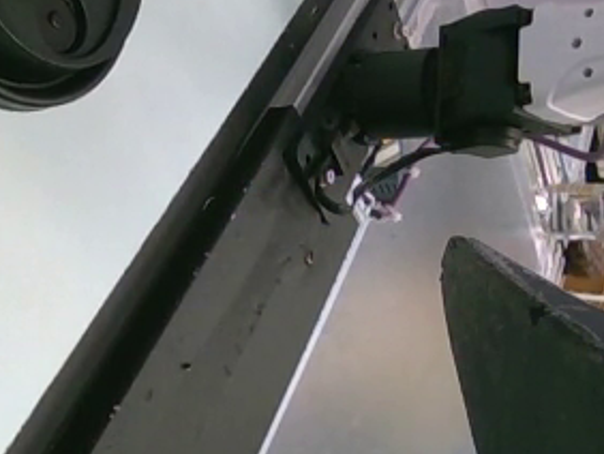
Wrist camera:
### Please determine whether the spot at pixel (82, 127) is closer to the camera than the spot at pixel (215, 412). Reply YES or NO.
YES

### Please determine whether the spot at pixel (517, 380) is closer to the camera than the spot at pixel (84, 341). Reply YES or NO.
YES

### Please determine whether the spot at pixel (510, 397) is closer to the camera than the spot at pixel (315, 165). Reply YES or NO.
YES

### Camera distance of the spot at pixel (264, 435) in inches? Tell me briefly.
Close to 20.2 inches.

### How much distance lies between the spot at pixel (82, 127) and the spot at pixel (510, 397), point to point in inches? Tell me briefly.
11.9 inches or so.

